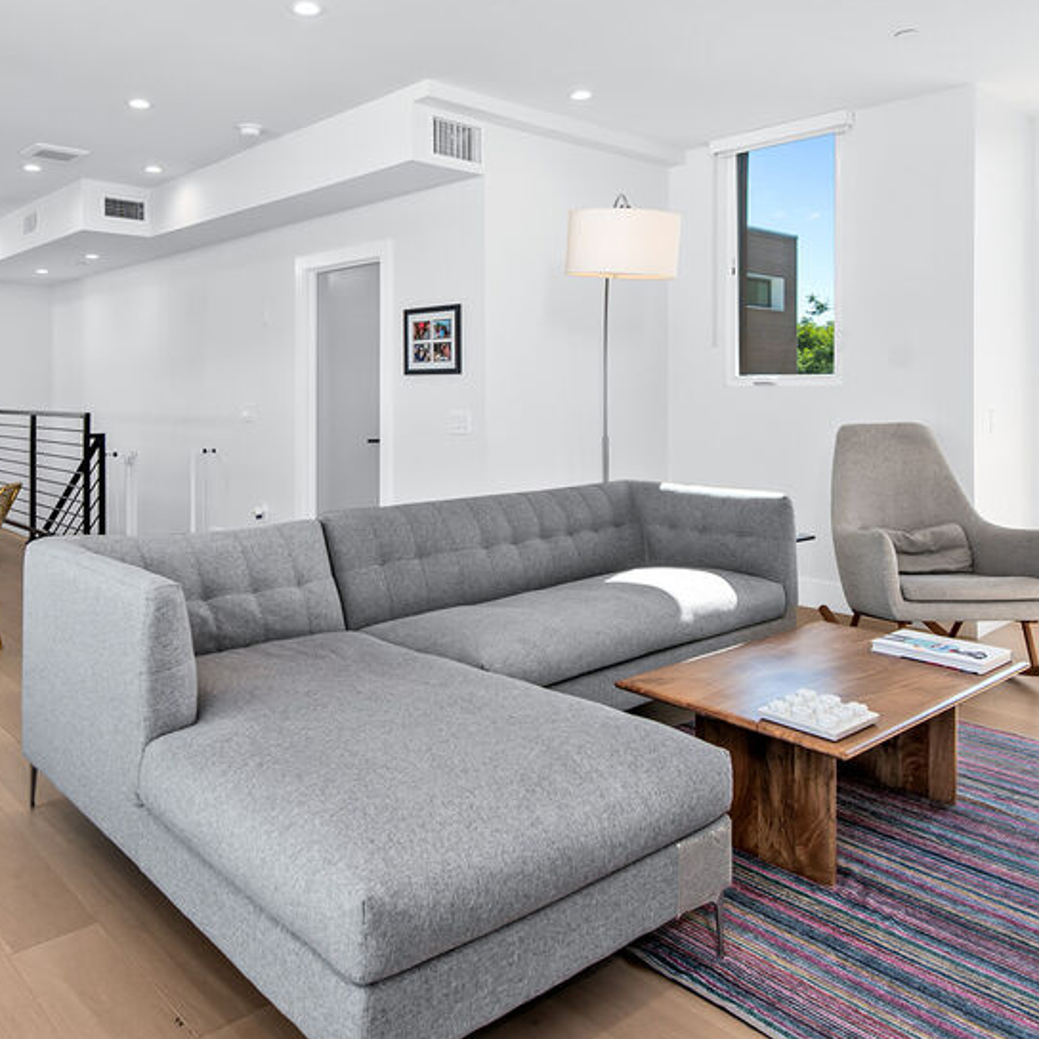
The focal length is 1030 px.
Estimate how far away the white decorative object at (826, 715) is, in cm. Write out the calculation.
Edges: (758, 709), (878, 717)
Physical size: about 29.7 cm
Size in pixels = sqrt((878 - 758)^2 + (717 - 709)^2) = 120 px
Depth = focal length * physical size / size in pixels = 1030 * 29.7 / 120 = 254.9 cm
